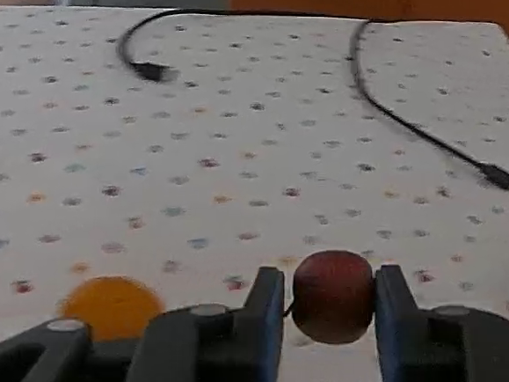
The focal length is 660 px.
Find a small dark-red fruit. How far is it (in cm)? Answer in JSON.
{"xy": [333, 298], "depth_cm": 13.6}
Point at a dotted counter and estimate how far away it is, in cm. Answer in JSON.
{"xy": [164, 138], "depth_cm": 33.8}
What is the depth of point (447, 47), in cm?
53.9
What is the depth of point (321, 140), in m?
0.373
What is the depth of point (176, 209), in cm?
29.1
